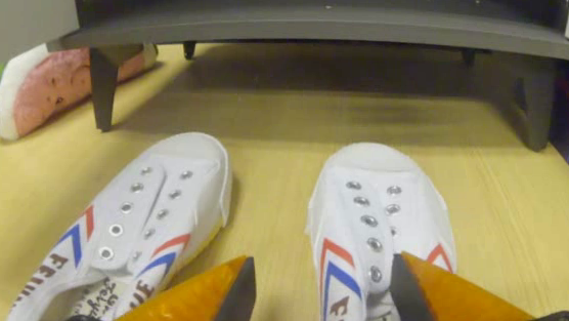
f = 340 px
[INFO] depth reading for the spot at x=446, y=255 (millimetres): 152
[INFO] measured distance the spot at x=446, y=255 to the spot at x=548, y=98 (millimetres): 214
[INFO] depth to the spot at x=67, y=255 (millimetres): 141
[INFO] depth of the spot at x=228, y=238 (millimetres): 215
